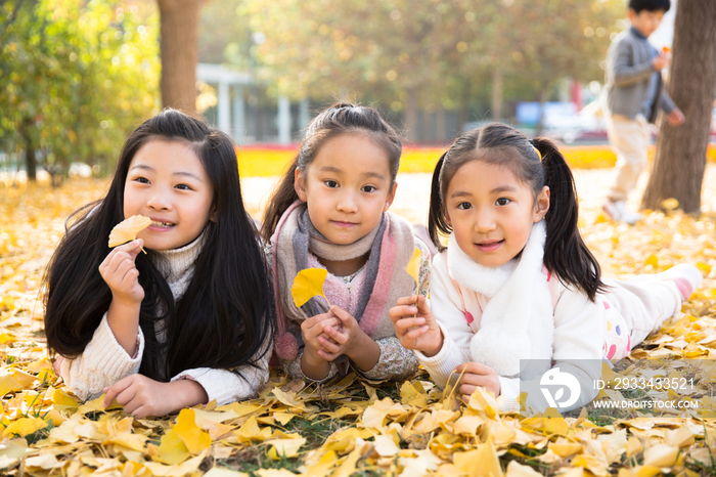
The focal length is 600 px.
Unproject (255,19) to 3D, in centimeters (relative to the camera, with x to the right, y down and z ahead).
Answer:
(-444, -943, 2611)

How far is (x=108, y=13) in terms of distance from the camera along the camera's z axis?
10.7 meters

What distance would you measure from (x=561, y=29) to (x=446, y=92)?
24.9ft

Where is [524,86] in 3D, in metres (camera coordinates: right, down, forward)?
(7.98, -7.29, 29.02)

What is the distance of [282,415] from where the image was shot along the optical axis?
1.81 meters

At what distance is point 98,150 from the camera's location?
9.65 meters

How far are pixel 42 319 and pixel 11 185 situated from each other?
6.19 metres

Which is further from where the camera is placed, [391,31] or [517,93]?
[517,93]

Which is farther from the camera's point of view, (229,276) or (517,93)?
(517,93)

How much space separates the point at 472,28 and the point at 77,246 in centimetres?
2179

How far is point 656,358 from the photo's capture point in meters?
2.40

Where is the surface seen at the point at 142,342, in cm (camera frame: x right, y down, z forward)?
(-68, 33, 192)

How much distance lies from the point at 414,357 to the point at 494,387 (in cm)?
43

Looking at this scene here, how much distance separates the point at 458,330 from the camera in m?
2.12

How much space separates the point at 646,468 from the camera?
4.56 feet

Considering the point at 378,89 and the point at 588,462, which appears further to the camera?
the point at 378,89

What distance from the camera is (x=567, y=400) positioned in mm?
1912

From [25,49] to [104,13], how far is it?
3.65 metres

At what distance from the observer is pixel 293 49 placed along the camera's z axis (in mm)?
24516

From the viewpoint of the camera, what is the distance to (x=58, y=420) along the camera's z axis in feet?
5.80

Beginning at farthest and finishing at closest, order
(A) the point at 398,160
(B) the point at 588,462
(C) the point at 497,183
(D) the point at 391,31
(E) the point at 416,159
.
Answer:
(D) the point at 391,31 → (E) the point at 416,159 → (A) the point at 398,160 → (C) the point at 497,183 → (B) the point at 588,462

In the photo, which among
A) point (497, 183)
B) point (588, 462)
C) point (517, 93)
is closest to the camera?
point (588, 462)

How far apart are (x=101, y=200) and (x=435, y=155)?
1239 centimetres
